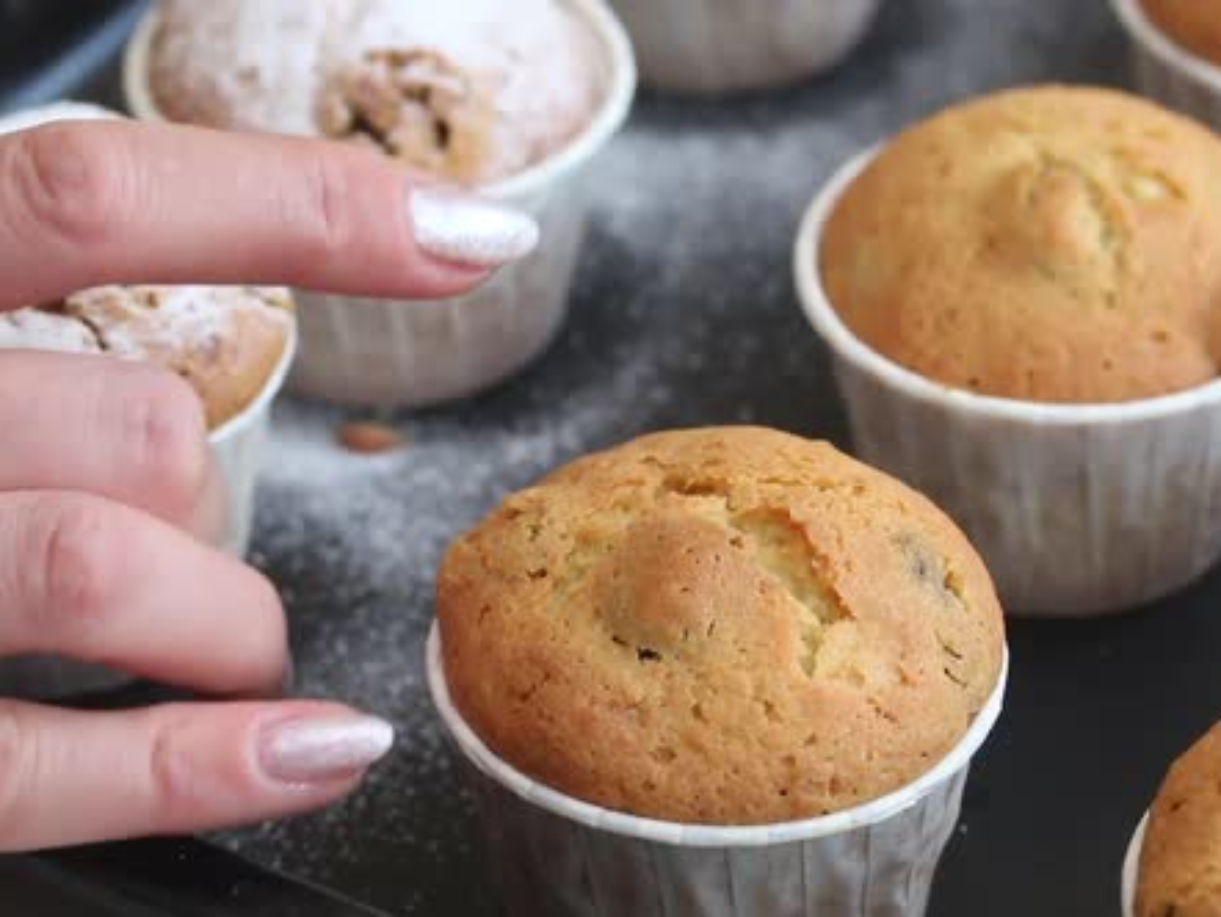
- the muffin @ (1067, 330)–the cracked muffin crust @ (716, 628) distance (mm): 83
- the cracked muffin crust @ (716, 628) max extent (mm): 66
